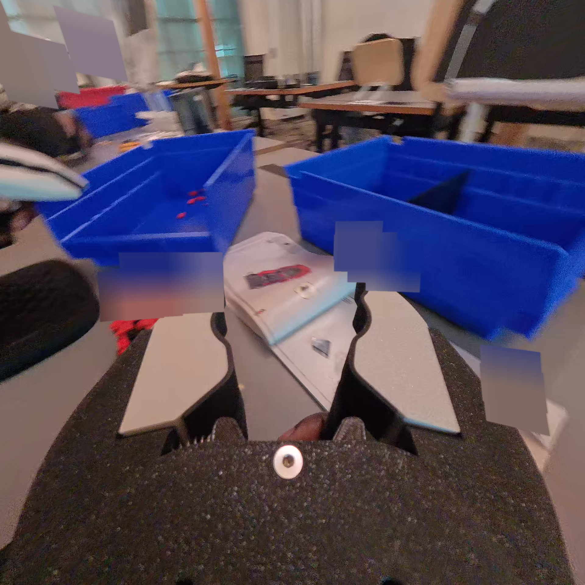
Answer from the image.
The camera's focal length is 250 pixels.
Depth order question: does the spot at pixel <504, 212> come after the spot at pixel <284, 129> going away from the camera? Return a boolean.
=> False
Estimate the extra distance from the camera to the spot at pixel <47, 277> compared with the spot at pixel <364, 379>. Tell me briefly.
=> Approximately 24 centimetres.
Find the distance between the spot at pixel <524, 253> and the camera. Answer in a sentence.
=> That's 15 centimetres.
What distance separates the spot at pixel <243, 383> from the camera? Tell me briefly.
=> Somewhere near 21 centimetres.
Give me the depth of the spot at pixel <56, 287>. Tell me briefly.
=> 29 centimetres, roughly.
